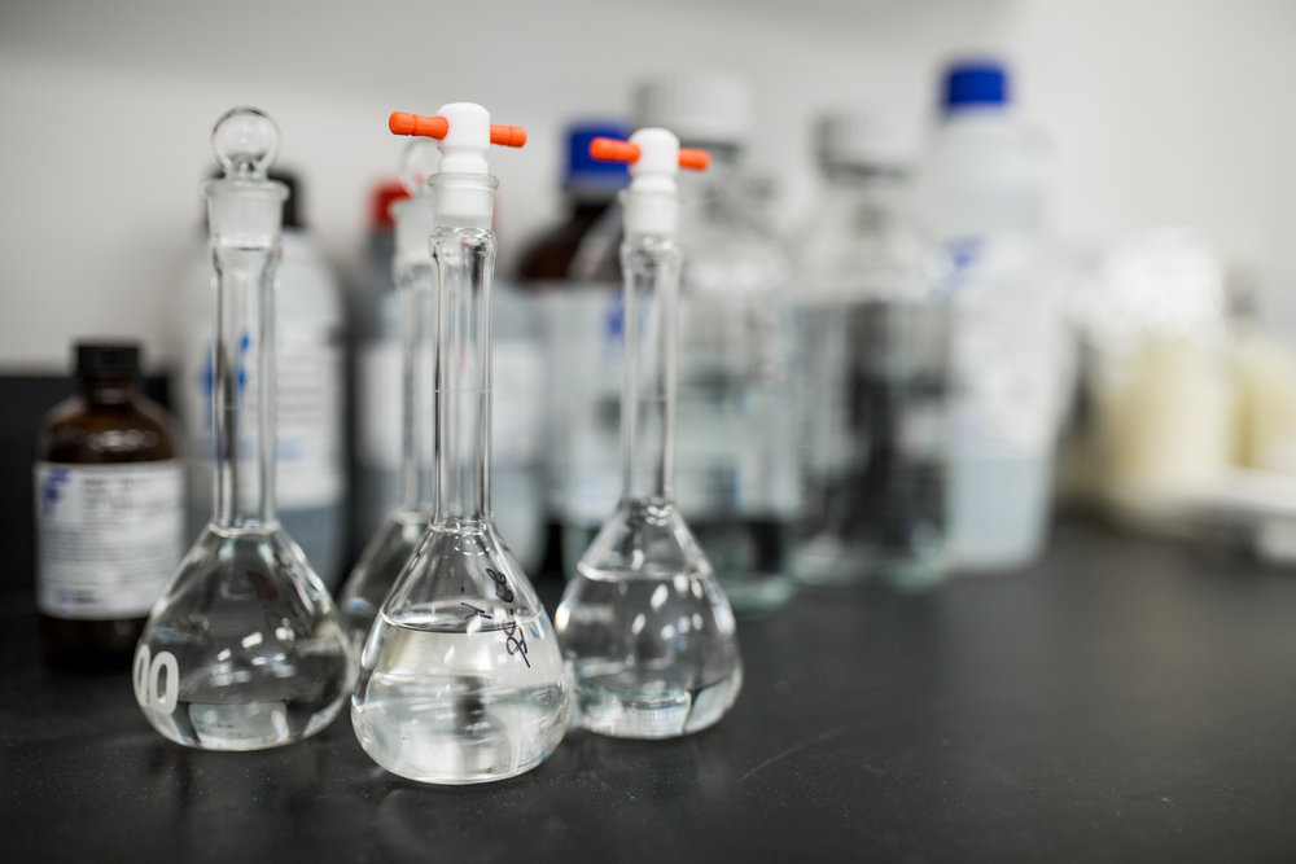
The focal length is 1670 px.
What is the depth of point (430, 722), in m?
0.48
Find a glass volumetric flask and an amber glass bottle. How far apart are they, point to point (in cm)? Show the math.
Glass volumetric flask: at (460, 570), depth: about 50.0 cm
Amber glass bottle: at (576, 305), depth: about 72.9 cm
Offset across the image: about 10.0 cm
Depth offset = 72.9 - 50.0 = 22.9 cm
Distance = sqrt(offset across the image^2 + depth offset^2) = sqrt(10.0^2 + 22.9^2) = 25.0 cm
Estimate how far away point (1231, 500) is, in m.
0.84
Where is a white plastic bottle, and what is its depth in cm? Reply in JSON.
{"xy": [994, 321], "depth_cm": 77.2}
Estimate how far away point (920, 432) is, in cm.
77.0
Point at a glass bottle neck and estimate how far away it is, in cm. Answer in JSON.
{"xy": [462, 347], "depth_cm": 50.4}
